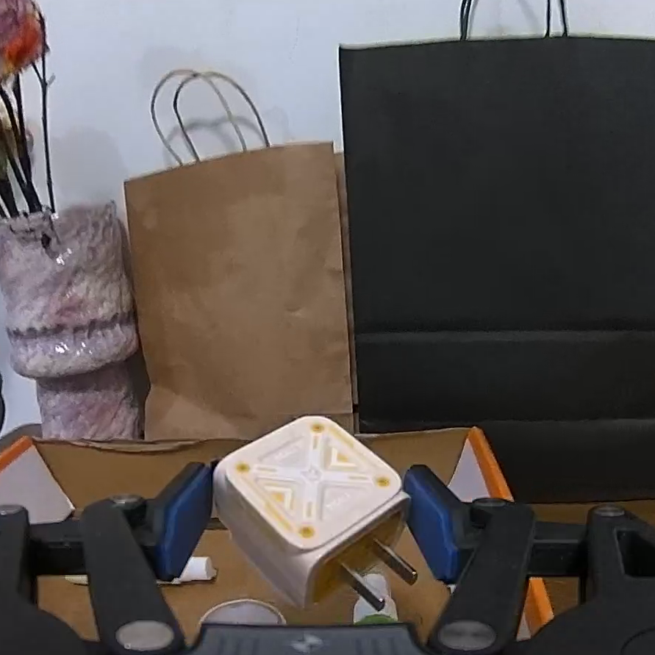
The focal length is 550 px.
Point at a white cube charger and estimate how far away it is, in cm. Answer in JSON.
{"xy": [309, 503], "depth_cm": 12.4}
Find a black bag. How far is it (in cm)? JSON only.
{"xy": [529, 238], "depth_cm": 32.7}
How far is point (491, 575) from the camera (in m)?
0.070
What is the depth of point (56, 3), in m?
0.475
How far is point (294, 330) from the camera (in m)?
0.430
